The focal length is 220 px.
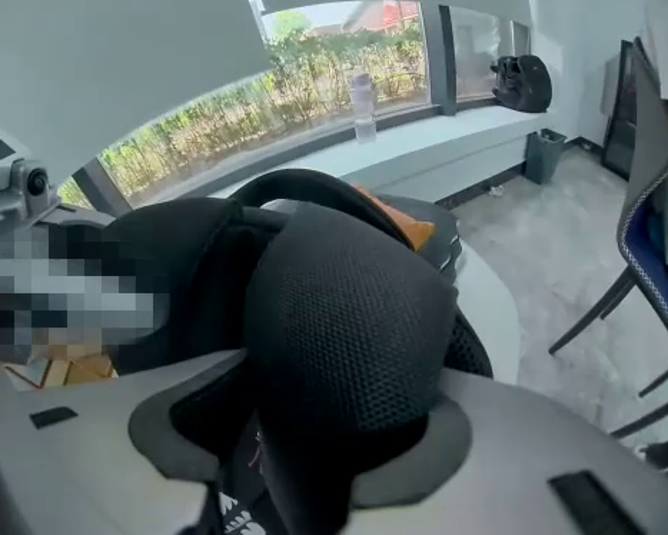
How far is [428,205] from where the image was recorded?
537 millimetres

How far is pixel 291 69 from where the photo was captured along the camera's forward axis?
699mm

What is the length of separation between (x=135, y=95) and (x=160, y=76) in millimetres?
114

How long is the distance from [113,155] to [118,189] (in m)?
0.165

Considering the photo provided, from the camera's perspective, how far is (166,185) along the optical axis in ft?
2.590

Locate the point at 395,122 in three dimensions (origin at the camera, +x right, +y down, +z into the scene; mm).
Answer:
(346, -738, 986)

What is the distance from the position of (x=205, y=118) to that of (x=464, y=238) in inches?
53.38

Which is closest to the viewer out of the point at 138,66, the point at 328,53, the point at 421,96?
the point at 138,66

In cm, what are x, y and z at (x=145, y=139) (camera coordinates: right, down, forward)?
(-78.9, -54.1, 60.8)

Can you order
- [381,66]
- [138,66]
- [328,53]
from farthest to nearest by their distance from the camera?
[381,66], [328,53], [138,66]

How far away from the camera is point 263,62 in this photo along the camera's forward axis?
1.729 feet

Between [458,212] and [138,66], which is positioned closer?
[138,66]

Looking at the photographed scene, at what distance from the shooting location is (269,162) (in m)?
0.869

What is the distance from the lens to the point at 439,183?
0.987 m

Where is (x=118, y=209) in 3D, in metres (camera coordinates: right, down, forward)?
(-0.947, -0.239, 0.648)

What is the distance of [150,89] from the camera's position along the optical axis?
1.362ft

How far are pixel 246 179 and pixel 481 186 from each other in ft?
4.364

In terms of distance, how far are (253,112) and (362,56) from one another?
606 mm

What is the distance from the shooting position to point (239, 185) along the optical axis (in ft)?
2.751

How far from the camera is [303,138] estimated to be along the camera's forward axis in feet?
2.951

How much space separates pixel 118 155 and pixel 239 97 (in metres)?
0.611

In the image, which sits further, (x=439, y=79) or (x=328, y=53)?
(x=439, y=79)

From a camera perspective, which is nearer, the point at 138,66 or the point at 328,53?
the point at 138,66
